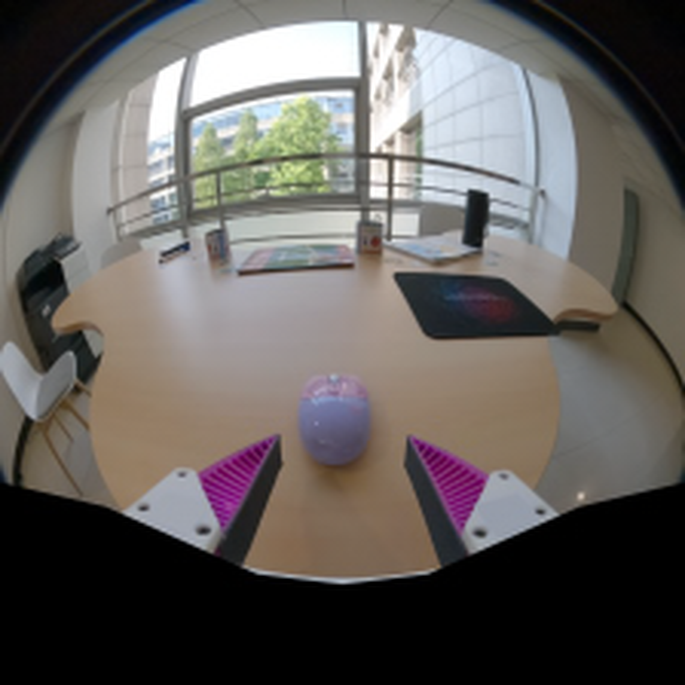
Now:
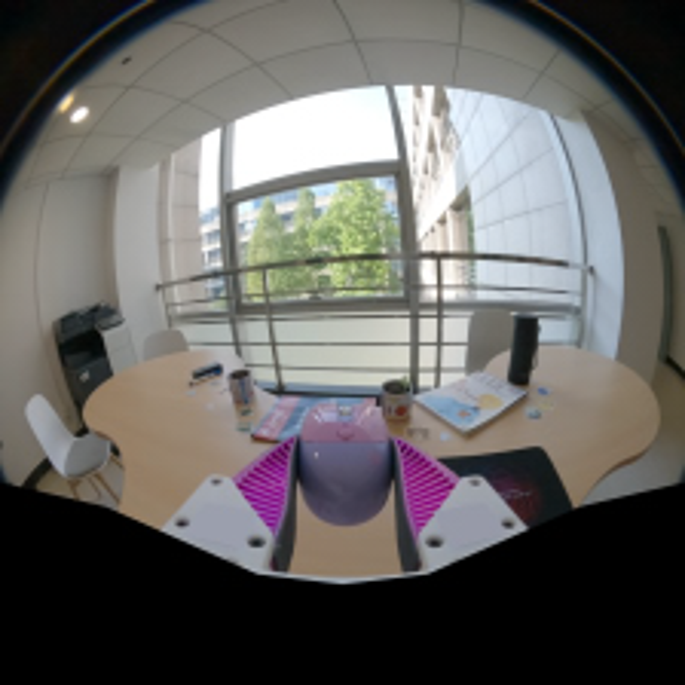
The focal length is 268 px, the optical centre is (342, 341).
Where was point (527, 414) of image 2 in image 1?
[485, 262]
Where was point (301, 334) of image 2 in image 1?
[252, 232]
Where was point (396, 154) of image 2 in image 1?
[357, 72]
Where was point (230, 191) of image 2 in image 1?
[188, 107]
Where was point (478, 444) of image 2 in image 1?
[446, 270]
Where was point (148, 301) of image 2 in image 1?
[100, 224]
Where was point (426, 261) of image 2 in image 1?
[379, 162]
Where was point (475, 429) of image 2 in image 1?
[441, 260]
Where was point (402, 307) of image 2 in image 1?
[352, 202]
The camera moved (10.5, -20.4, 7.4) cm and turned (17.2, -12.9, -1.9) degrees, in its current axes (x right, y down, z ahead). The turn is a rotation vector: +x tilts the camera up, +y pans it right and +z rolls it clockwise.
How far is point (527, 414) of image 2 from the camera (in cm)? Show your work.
In image 1: (485, 262)
Lens distortion: too large to triangulate
Estimated depth ≈ 53.8 cm
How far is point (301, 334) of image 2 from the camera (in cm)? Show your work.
In image 1: (252, 232)
Lens distortion: too large to triangulate
Estimated depth ≈ 211.5 cm
